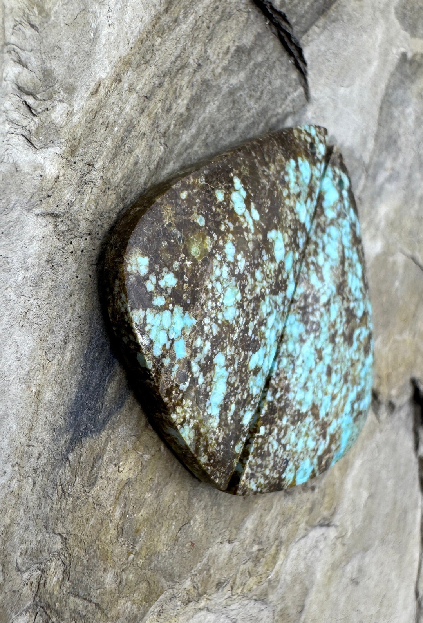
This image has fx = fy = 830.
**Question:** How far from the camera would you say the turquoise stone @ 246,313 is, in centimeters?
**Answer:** about 8.4 centimeters

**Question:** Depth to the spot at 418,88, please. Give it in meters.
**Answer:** about 0.112 meters

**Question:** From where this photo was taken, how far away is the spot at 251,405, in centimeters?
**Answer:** about 8.7 centimeters

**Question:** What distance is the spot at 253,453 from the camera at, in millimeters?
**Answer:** about 87 millimeters

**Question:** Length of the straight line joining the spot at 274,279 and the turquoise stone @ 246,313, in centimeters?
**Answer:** about 0.6 centimeters

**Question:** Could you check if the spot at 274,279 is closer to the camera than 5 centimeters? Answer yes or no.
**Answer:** no

